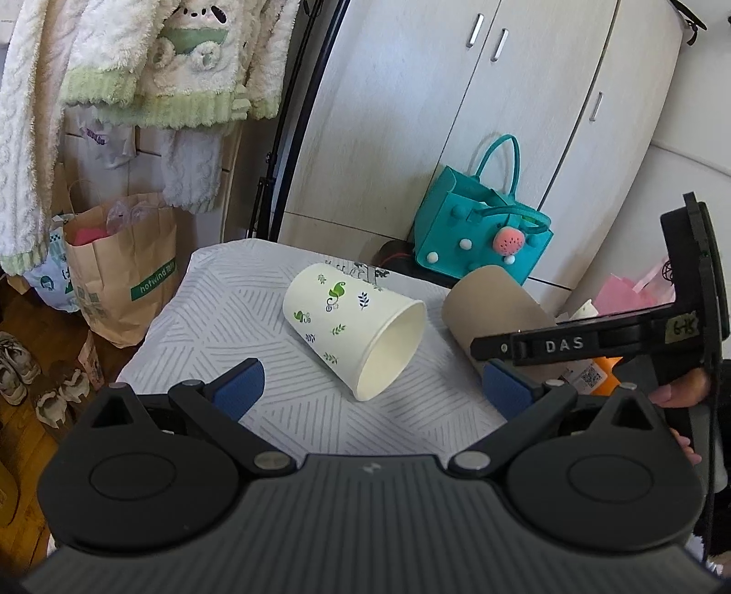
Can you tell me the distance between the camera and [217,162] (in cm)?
75.2

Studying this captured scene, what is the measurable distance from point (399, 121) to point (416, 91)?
83 millimetres

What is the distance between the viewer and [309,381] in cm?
21.0

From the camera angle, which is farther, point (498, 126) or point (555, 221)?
point (555, 221)

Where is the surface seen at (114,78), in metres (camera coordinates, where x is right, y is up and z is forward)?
(-0.286, 0.229, 0.248)

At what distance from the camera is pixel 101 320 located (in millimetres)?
657

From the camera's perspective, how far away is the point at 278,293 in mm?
270

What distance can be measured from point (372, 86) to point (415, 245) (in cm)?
38.1

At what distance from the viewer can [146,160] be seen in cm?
83.0

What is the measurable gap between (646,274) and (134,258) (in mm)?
1399

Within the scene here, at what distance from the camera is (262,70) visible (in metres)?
0.579

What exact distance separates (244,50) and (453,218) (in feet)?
1.740

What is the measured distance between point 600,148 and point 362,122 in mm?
707

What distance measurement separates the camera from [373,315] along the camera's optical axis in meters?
0.189

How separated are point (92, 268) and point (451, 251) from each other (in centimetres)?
81.2

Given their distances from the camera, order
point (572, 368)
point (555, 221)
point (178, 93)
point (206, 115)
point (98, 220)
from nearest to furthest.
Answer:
1. point (572, 368)
2. point (178, 93)
3. point (206, 115)
4. point (98, 220)
5. point (555, 221)

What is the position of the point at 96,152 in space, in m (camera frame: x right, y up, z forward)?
(-0.819, 0.390, 0.720)

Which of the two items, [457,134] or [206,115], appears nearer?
[206,115]

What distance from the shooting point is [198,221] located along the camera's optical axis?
92.9 cm

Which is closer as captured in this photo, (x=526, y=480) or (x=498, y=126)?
(x=526, y=480)

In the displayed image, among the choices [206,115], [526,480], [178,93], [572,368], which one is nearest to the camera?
[526,480]

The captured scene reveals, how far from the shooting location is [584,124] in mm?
749

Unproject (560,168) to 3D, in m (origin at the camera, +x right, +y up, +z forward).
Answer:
(0.540, 0.323, 0.822)
